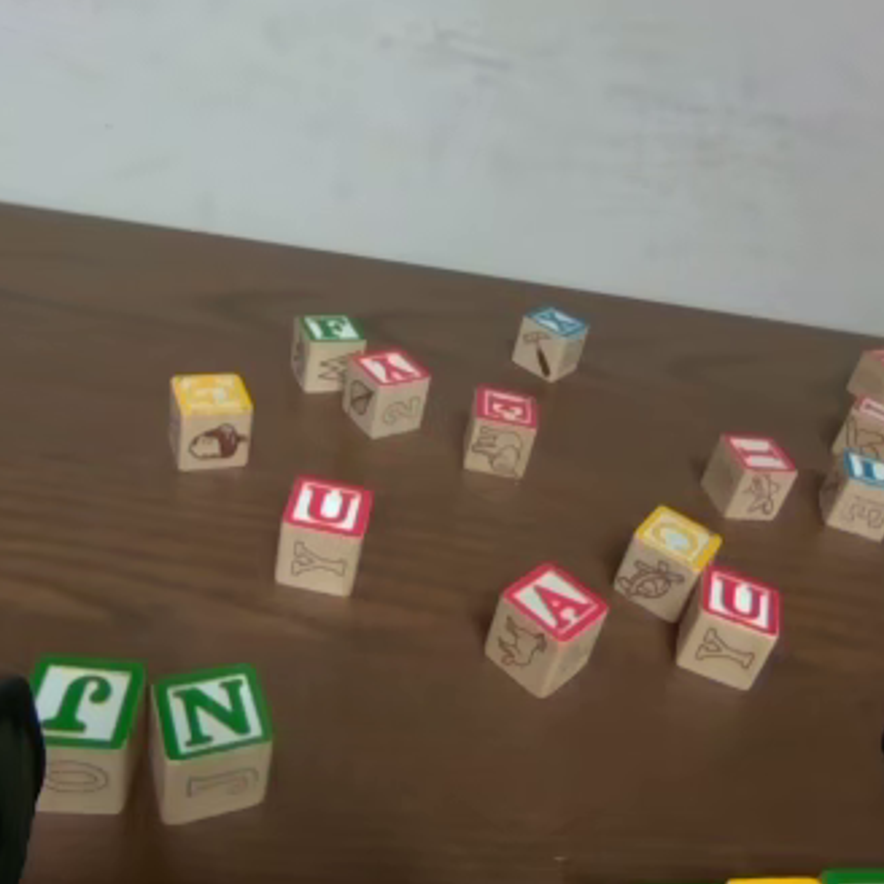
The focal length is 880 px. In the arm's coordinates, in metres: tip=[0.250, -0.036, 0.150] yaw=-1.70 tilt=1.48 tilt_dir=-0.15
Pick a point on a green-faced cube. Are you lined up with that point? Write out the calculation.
Green-faced cube: at (87, 688)
Where the gripper would land if it went straight down: below the image
Error right in the image: about -0.075 m
Error up in the image: about 0.103 m
Image right, in the arm's axes = (cos(yaw), sin(yaw)) = (cos(-1.70), sin(-1.70)) = (-0.129, -0.992)
Image up, in the arm's axes = (-sin(yaw), cos(yaw)) = (0.992, -0.129)
Move = error right * image right + error up * image up = -0.075 * (-0.129, -0.992) + 0.103 * (0.992, -0.129) = (0.112, 0.061) m
Target = tip + move = (0.250, -0.036) + (0.112, 0.061) = (0.362, 0.025) m
Distance to move = sqrt(0.112^2 + 0.061^2) = 0.128 m
Lined up (within 0.02 m)? 0.128 >= 0.02, so no
